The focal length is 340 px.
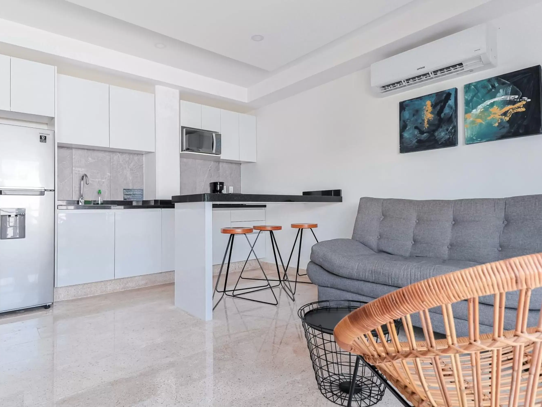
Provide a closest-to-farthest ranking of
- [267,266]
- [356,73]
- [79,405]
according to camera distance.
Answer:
[79,405] < [356,73] < [267,266]

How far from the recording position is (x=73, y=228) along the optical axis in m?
3.40

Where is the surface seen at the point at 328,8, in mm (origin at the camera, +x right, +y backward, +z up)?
(481, -2896, 1632)

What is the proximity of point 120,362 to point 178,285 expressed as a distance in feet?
3.72

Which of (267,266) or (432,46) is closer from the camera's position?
(432,46)

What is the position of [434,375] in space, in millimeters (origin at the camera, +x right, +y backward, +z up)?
(425, -901, -448)

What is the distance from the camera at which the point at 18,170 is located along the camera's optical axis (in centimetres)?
304

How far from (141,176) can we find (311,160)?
2250mm

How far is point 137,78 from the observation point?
13.3ft

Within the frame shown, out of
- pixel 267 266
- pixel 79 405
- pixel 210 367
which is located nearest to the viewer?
pixel 79 405

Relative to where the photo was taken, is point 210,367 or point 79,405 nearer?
point 79,405

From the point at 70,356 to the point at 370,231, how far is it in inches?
96.9

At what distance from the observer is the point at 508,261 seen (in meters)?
0.53

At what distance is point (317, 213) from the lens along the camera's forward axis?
4.33m

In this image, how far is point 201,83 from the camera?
4.55 metres

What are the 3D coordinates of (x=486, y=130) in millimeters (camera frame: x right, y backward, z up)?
(1771, -2855, 600)

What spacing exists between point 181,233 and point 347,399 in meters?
2.00

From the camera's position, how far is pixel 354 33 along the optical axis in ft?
11.4

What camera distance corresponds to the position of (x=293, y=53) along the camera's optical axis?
12.1 feet

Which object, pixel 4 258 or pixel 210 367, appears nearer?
pixel 210 367

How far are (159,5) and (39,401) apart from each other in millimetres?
2824

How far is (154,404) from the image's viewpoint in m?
1.58

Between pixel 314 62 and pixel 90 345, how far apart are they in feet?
11.6
